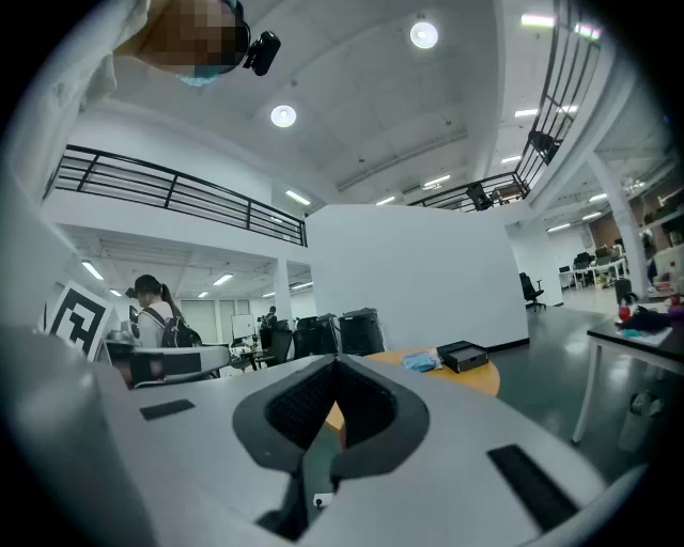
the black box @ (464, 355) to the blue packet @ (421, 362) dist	0.8 feet.
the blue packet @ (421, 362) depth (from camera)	2.5 feet.
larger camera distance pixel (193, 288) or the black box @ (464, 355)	Pixel (193, 288).
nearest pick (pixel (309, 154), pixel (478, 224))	Pixel (478, 224).
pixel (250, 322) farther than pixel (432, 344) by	9.8 feet.
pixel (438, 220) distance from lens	7.7 feet.
